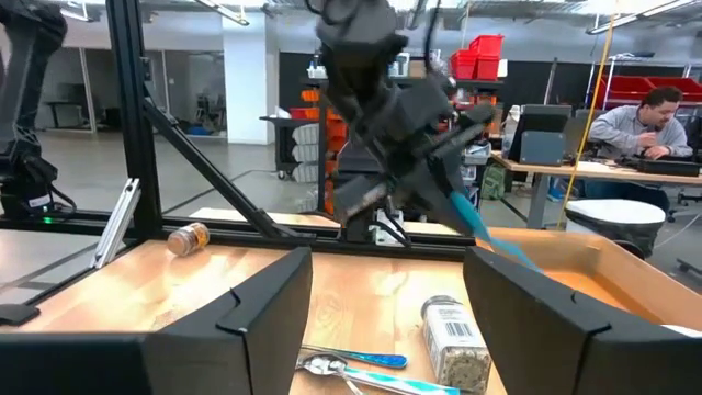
Which way, closer to the camera or farther from it, must the white lid at [610, 210] be carried to arrive at the seasoning jar at [189, 239]?
closer
What is the depth of the teal-and-white striped handle at [369, 377] relative to the white lid at [610, 210], as seen from the camera: closer or farther?
closer
Which way, left or right, should the seasoning jar at [189, 239] be dragged across the image to reach the teal-and-white striped handle at [369, 377]?
right
Is the width of the seasoning jar at [189, 239] smaller than 78 mm?
yep
To bring the white lid at [610, 210] to the seasoning jar at [189, 239], is the motion to the right or to the left in the image?
left
To get the white lid at [610, 210] onto the teal-and-white striped handle at [369, 377], is the required image direction down or up?
down
Moving the teal-and-white striped handle at [369, 377] toward the seasoning jar at [189, 239]: up or down, as seen in the picture?
up
